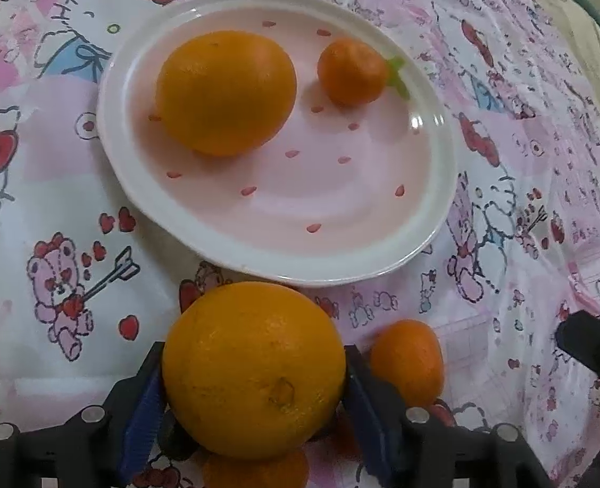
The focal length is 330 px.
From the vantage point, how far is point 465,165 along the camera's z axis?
20.8 cm

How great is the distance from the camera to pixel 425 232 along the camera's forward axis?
0.16m

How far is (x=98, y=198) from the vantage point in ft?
0.40

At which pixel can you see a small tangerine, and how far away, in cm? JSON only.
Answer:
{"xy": [351, 72], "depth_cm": 16.8}

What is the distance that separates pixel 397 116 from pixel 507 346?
166 mm

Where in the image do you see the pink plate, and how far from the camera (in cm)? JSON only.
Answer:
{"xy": [423, 237], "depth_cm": 15.6}

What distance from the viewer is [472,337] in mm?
176

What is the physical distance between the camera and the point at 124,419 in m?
0.07

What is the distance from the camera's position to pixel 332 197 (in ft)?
0.57

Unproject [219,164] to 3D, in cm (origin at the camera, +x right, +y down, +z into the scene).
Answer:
(-3.9, -4.0, 15.7)

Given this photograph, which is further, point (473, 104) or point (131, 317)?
point (473, 104)

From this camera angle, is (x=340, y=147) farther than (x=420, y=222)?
Yes

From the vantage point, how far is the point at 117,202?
0.12m

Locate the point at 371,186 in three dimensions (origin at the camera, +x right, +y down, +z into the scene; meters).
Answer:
(0.041, -0.033, 0.182)

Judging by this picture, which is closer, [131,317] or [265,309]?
[265,309]

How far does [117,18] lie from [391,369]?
255 millimetres

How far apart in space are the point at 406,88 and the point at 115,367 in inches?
9.07

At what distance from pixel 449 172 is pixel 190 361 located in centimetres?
16.8

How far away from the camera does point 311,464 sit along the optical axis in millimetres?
131
